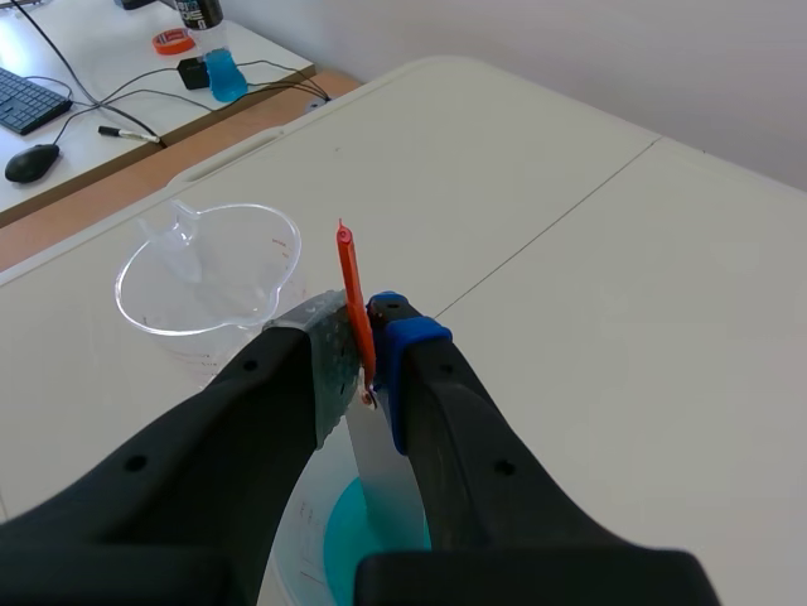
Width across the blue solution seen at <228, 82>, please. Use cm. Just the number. 6
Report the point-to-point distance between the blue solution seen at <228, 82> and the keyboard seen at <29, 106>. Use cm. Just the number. 41
